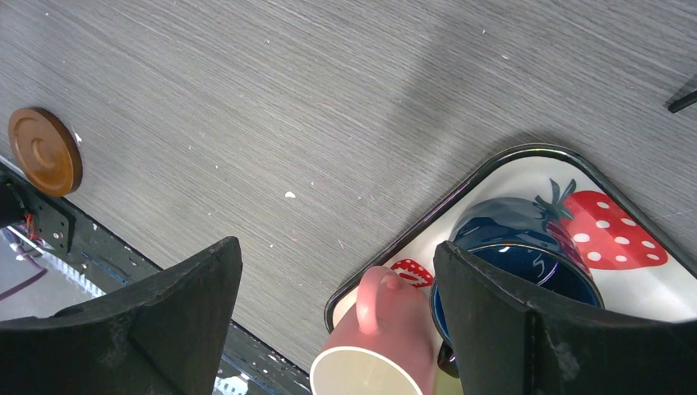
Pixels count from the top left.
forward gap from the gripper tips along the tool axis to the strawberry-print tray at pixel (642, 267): 1.5 inches
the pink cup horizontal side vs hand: right
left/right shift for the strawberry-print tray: 8.2 inches right
